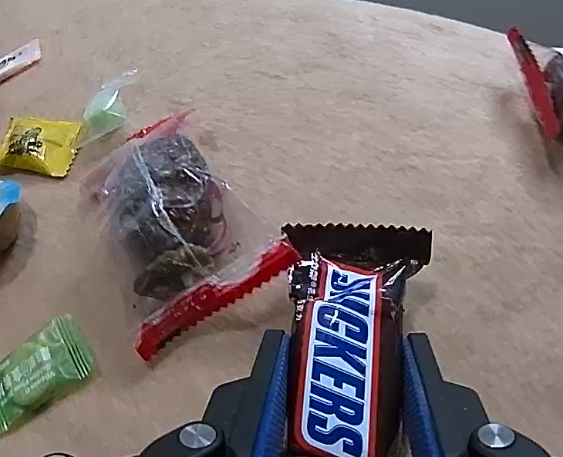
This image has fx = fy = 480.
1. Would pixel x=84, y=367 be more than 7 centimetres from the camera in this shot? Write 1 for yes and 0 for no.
1
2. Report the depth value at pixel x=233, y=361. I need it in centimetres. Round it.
13 centimetres.
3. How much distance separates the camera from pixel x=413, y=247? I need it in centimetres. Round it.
It's about 13 centimetres away.
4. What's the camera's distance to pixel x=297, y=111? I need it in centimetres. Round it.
It's 18 centimetres away.
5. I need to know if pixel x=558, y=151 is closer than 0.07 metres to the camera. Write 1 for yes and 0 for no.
0
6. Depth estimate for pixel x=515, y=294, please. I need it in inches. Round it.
Somewhere near 5 inches.
